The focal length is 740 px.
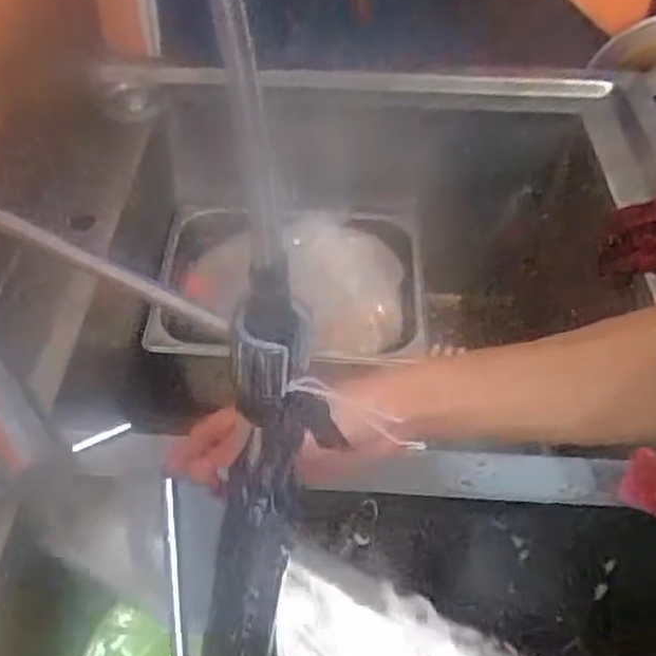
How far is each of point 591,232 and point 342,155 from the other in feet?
1.225

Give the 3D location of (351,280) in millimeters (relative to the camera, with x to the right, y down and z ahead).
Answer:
(25, -55, 884)

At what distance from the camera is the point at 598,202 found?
103.3 cm

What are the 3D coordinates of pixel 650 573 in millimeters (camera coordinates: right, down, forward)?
(224, 173, 531)

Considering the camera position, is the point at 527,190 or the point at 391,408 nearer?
the point at 391,408

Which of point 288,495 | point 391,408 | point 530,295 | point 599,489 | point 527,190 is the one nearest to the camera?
point 288,495

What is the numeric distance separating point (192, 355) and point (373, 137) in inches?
14.51

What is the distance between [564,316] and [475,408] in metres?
0.777

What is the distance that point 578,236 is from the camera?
1.069 m

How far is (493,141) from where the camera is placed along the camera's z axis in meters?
0.957

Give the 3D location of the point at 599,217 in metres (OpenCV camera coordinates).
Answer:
(0.368, -0.150, 1.045)

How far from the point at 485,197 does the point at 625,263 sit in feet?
1.029

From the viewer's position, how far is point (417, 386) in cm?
43.3

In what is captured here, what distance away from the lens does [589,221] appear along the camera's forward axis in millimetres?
1050

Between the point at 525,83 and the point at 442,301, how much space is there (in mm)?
330

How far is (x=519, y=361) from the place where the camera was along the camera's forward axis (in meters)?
0.432

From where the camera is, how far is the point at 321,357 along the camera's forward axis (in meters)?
0.830

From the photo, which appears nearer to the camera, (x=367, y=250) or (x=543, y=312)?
(x=367, y=250)

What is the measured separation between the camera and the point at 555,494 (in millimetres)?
537

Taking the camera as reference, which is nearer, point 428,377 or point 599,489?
point 428,377

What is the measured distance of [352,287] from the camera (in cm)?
88.4

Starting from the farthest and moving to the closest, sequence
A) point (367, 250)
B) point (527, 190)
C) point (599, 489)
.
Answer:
point (527, 190)
point (367, 250)
point (599, 489)

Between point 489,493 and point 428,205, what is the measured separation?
0.554 meters
